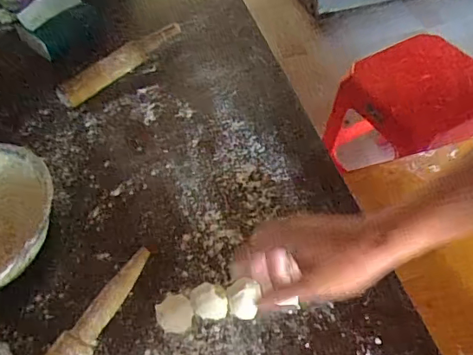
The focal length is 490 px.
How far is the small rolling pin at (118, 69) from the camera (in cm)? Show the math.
Endpoints: (60, 101), (179, 24)
Actual span ≈ 24.0 cm
Apparent span = √((179 - 60)² + (101 - 24)²) = 142 px
Depth = focal length · actual span / apparent span = 490 · 24.0 / 142 = 82.8 cm
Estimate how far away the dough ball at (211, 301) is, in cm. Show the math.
Endpoints: (190, 300), (227, 300)
Actual span ≈ 4.2 cm
Apparent span = 227 - 190 = 37 px
Depth = focal length · actual span / apparent span = 490 · 4.2 / 37 = 55.6 cm
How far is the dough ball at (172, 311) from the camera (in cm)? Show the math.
Endpoints: (175, 293), (175, 333)
Actual span ≈ 4.5 cm
Apparent span = 333 - 293 = 40 px
Depth = focal length · actual span / apparent span = 490 · 4.5 / 40 = 55.1 cm
